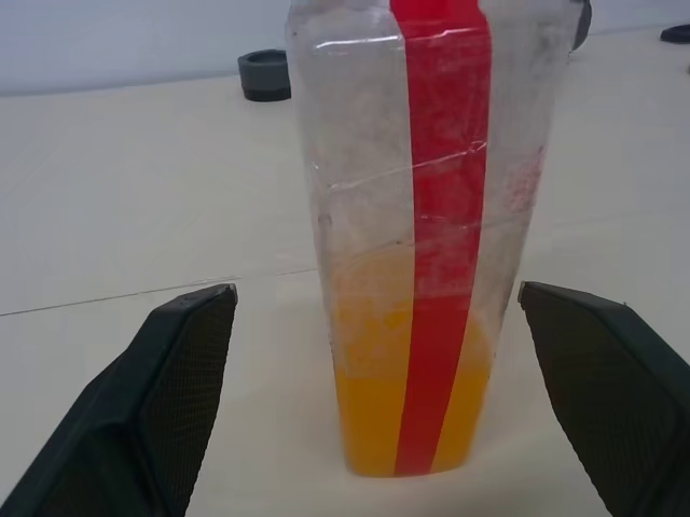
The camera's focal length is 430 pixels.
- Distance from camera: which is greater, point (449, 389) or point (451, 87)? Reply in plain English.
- That's point (449, 389).
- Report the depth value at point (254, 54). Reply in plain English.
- It's 0.454 m away.
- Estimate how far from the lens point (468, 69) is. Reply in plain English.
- It's 0.070 m away.
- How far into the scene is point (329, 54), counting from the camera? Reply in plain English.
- Maybe 0.072 m.
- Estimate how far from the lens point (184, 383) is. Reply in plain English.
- 0.070 m, roughly.
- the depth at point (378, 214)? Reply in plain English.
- About 0.083 m.
